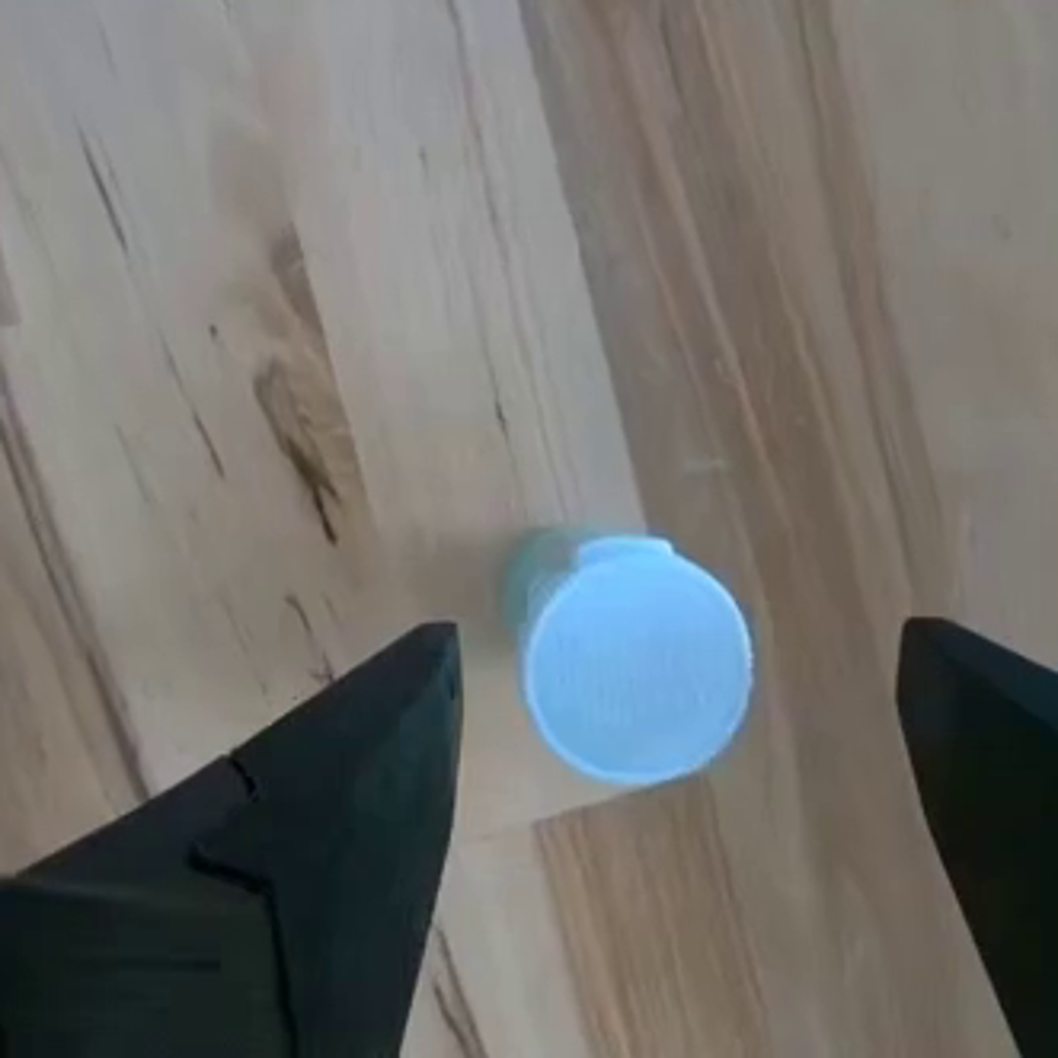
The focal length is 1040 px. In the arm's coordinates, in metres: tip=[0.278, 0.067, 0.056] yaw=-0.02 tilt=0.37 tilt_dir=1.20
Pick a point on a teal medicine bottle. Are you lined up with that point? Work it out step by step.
Teal medicine bottle: at (640, 666)
Where the gripper would land: (685, 646)
Error right in the picture: about -0.005 m
Error up in the picture: about -0.002 m
Picture right, in the arm's axes = (cos(yaw), sin(yaw)) = (cos(-0.02), sin(-0.02)) = (1.000, -0.020)
Picture up, in the arm's axes = (-sin(yaw), cos(yaw)) = (0.020, 1.000)
Move = error right * picture right + error up * picture up = -0.005 * (1.000, -0.020) + (-0.002) * (0.020, 1.000) = (-0.005, -0.002) m
New position = tip + move = (0.278, 0.067) + (-0.005, -0.002) = (0.273, 0.065) m
Length of the move = sqrt((-0.005)^2 + (-0.002)^2) = 0.005 m
Lined up (within 0.02 m)? 0.005 < 0.02, so yes
